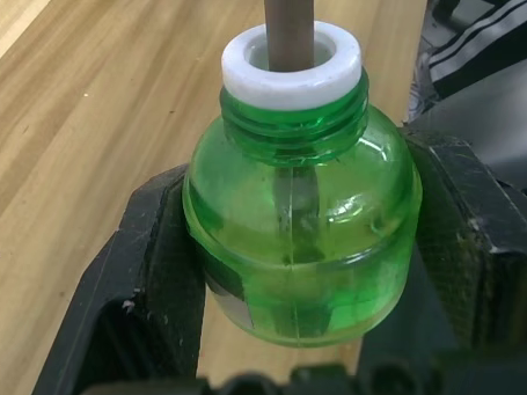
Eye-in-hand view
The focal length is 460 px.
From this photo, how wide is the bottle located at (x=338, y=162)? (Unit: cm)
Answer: Approx. 4.1 centimeters
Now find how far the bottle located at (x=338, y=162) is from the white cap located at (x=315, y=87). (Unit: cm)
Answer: Approx. 1.4 centimeters
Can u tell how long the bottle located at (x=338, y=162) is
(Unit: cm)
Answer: Approx. 5.9 centimeters
